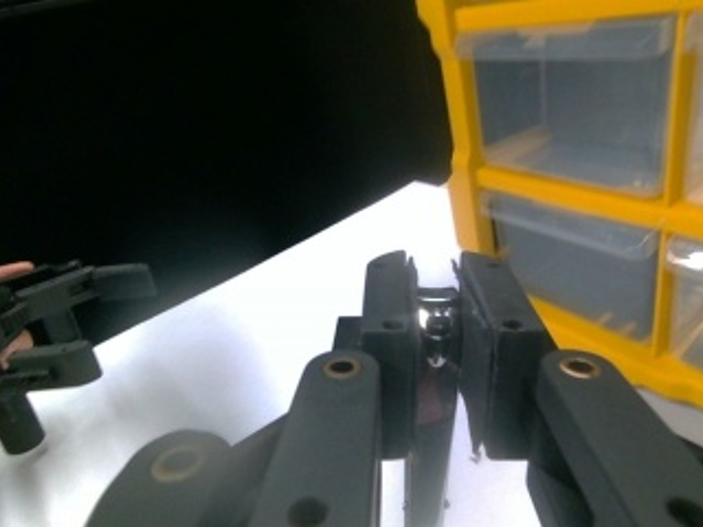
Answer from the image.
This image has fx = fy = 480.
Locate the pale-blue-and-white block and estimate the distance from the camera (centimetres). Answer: Pale-blue-and-white block not visible.
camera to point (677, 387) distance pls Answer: Roughly 24.1cm.
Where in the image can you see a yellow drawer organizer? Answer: (699, 220)
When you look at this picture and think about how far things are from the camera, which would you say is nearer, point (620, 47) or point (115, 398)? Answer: Point (620, 47).
